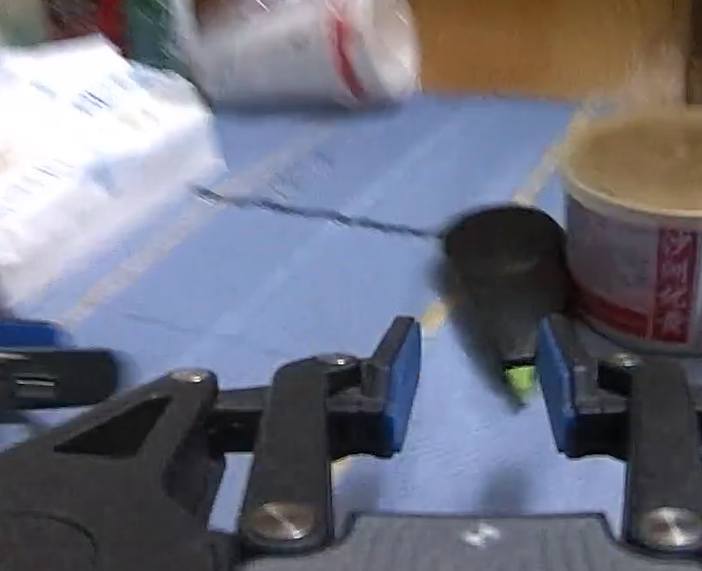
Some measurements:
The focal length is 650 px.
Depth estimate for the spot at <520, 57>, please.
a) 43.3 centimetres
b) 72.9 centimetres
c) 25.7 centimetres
a
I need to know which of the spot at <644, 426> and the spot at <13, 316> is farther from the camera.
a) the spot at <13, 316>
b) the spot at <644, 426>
a
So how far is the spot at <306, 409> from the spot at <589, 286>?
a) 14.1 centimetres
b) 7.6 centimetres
a
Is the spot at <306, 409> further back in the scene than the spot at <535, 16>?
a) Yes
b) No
b
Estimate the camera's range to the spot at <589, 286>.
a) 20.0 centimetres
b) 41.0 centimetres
a
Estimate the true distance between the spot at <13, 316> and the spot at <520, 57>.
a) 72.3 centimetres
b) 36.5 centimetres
b
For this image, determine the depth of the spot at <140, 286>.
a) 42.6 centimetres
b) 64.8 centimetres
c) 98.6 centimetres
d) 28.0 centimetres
d
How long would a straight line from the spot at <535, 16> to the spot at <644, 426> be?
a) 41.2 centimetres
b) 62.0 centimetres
a
